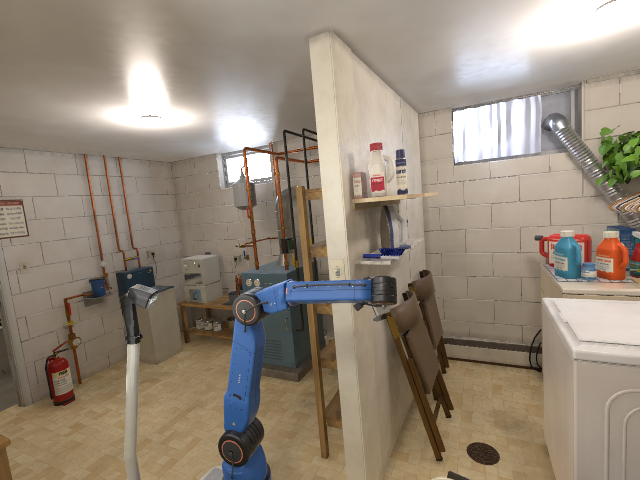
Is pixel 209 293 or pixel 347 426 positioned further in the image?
pixel 209 293

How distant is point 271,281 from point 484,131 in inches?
85.75

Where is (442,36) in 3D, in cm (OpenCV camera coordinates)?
(56.1, -93.2, 148.9)

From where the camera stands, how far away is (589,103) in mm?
2337

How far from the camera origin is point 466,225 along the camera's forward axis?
9.178 ft

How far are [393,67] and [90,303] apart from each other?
11.469ft

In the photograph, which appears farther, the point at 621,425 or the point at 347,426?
the point at 347,426

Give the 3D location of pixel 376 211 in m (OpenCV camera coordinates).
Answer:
(0.316, -0.159, 1.816)

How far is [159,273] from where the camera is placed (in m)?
4.02

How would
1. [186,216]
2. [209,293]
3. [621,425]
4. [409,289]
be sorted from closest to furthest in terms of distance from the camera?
1. [621,425]
2. [409,289]
3. [209,293]
4. [186,216]

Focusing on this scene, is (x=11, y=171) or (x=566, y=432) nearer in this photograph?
(x=566, y=432)

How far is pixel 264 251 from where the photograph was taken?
3761 millimetres

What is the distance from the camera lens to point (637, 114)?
2.24 metres

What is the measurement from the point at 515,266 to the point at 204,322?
3.29 metres

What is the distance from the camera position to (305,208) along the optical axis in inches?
70.69

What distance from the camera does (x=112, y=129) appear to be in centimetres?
250.7

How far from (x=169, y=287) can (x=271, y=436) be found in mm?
2070

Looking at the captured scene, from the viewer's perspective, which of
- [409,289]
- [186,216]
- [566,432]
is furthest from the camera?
[186,216]

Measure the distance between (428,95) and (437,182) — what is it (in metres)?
0.77

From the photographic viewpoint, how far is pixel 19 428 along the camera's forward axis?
2.51 meters

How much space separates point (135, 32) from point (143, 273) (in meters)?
2.92

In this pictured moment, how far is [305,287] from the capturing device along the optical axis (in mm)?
1101

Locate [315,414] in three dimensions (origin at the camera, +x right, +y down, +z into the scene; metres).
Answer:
(-0.033, 1.270, 2.365)
